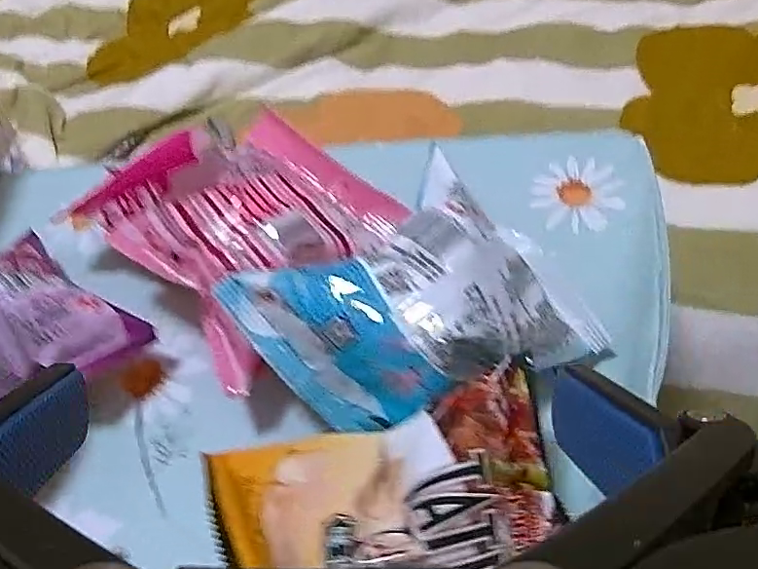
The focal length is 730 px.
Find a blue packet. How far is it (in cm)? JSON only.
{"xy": [377, 336], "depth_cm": 25.9}
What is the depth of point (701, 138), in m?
0.616
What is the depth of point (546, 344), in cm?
27.4
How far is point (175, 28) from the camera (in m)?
0.938
